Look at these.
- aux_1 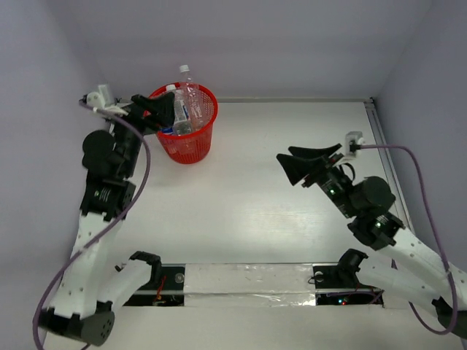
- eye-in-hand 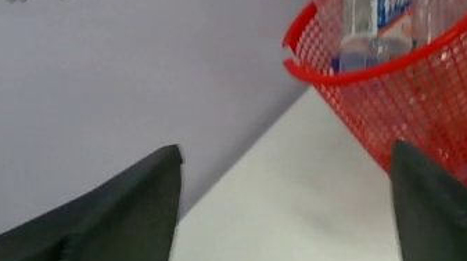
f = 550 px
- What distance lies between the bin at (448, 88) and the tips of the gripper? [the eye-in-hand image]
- 38.7 centimetres
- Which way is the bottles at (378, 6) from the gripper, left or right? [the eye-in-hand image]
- right
